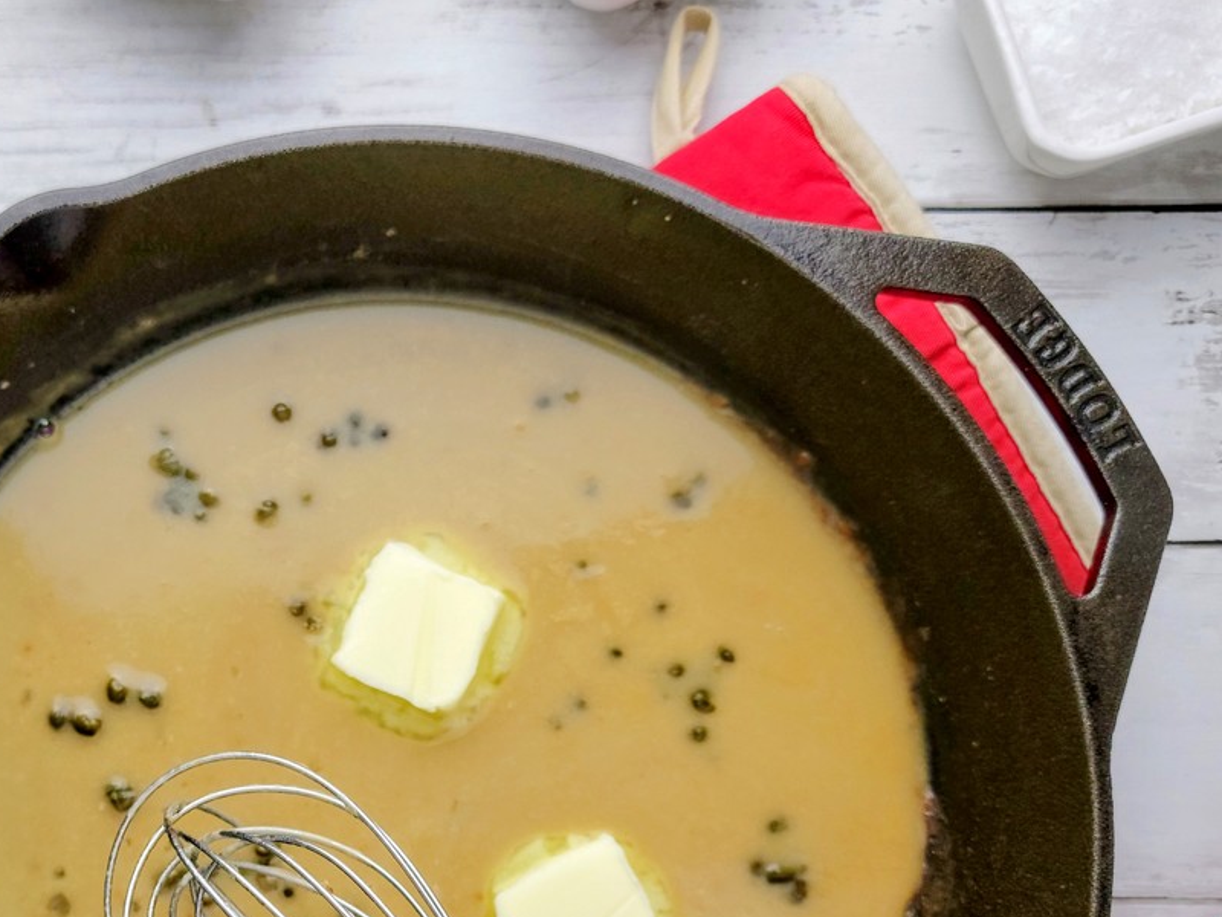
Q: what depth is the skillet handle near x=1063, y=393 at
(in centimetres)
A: 45.0 centimetres
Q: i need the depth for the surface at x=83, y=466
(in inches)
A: 20.1 inches
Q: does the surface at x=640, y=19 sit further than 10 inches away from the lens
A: yes
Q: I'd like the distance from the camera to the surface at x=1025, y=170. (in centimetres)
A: 51.4 centimetres
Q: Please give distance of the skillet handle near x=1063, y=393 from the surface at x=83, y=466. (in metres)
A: 0.214 metres
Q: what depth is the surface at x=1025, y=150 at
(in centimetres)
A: 50.6 centimetres
